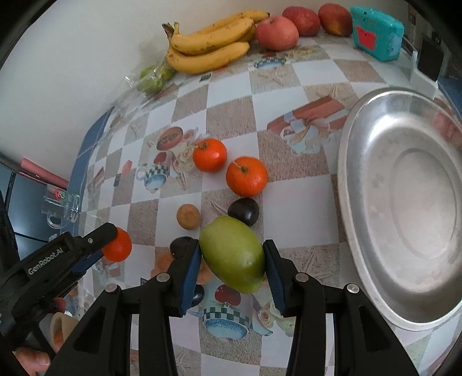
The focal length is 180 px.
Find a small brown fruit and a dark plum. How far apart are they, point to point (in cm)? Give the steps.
Small brown fruit: pixel (188, 217), depth ≈ 16.6 cm
Dark plum: pixel (243, 211), depth ≈ 14.6 cm
Offset across the image ≈ 5.1 cm
Depth offset = 16.6 - 14.6 = 2.0 cm
Total distance = sqrt(offset across the image^2 + depth offset^2) = sqrt(5.1^2 + 2.0^2) = 5.5 cm
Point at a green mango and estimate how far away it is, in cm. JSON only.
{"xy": [232, 254], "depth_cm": 9.5}
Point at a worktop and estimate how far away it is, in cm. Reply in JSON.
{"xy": [289, 228], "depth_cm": 14.5}
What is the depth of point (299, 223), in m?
0.143
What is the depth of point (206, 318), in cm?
14.7
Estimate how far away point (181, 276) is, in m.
0.076
